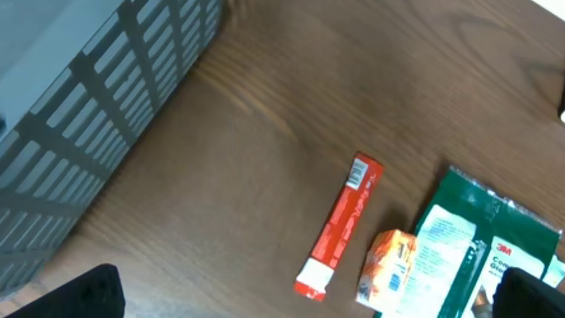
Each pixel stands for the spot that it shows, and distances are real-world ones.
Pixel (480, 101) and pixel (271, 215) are 29.0 centimeters apart.
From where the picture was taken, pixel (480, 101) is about 48.8 centimeters away.
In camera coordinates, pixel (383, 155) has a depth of 45.7 centimeters.
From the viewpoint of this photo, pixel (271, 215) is 42.8 centimeters away.
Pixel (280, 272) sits 41.7 centimeters from the camera.
